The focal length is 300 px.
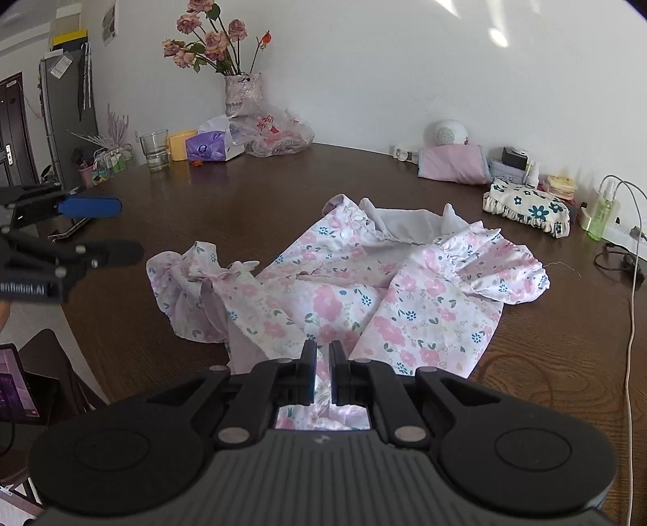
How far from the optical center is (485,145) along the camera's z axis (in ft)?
2.015

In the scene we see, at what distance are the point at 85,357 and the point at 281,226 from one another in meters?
0.312

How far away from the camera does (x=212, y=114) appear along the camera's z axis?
1.151 m

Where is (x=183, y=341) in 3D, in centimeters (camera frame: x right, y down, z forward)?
(-13.1, 6.1, 25.6)

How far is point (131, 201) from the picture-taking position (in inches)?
21.98

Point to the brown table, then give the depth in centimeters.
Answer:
(263, 194), 53.5 centimeters

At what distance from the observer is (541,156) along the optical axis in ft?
1.761

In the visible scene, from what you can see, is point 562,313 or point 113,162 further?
point 113,162

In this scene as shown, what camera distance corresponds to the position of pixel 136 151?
5.742 ft

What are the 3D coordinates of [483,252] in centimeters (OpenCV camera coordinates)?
(18.6, -2.8, 32.0)

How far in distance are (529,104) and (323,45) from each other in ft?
1.930

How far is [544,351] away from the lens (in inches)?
9.28

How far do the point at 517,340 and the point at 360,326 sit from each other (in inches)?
6.41

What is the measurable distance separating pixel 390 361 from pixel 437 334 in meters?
0.056

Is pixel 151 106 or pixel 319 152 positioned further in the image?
pixel 151 106

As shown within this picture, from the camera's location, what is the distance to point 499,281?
27.8cm

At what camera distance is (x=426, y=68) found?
1.949 ft

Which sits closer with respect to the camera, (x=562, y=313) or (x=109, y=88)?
(x=562, y=313)
